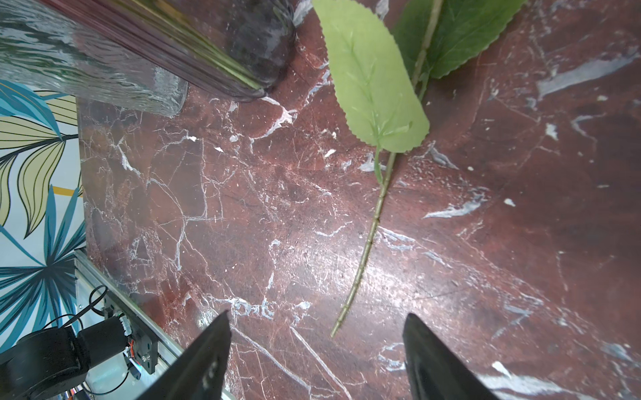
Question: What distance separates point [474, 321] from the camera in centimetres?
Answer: 15.1 centimeters.

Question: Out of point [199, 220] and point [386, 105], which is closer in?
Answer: I'd say point [386, 105].

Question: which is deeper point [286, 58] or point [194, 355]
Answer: The farther one is point [286, 58].

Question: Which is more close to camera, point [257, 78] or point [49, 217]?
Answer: It looks like point [257, 78] is nearer.

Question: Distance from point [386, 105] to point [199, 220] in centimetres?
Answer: Estimated: 26.5 centimeters.

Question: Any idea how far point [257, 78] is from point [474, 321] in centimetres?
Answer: Straight line: 23.3 centimeters.

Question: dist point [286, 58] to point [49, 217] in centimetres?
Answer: Around 72.0 centimeters.

